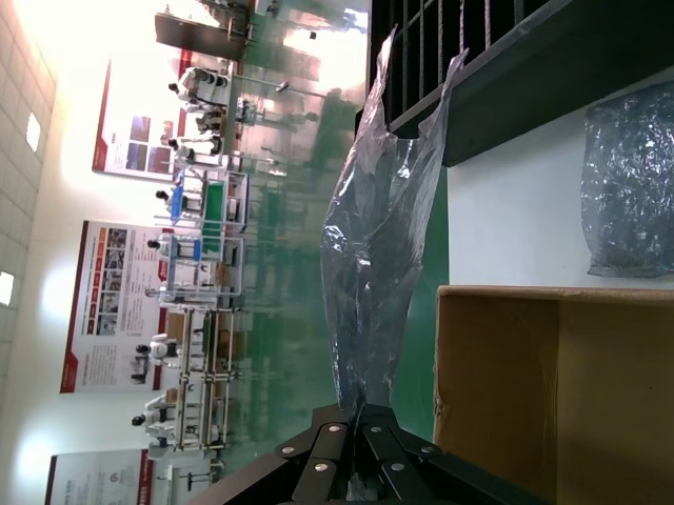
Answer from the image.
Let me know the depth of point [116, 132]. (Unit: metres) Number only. 6.119
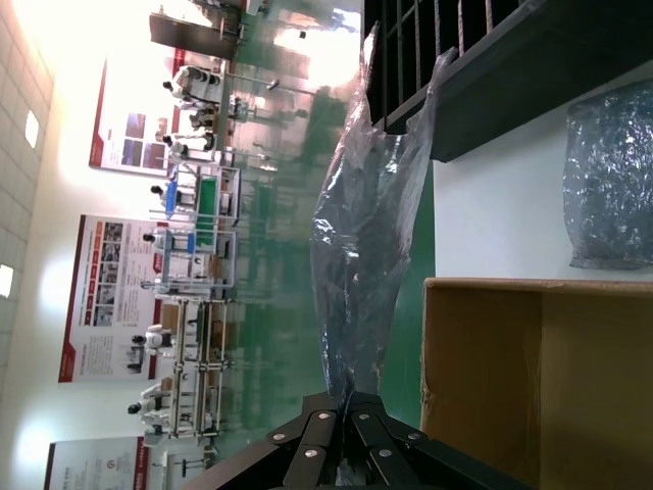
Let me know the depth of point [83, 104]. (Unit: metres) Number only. 6.125
